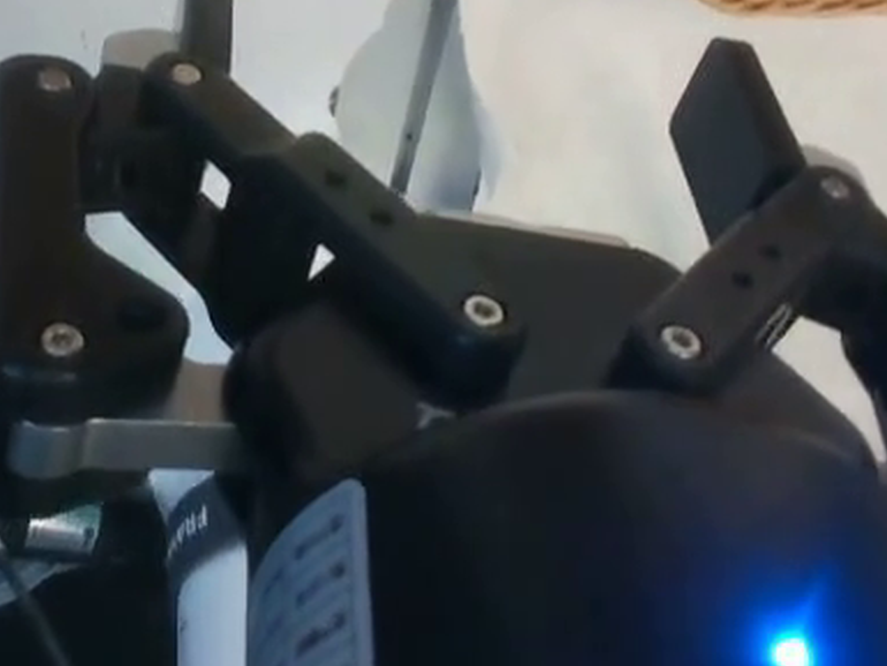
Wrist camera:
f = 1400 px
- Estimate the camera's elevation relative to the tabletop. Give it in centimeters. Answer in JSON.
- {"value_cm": 44.0}
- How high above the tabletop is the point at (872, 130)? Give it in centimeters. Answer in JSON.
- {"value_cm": 0.0}
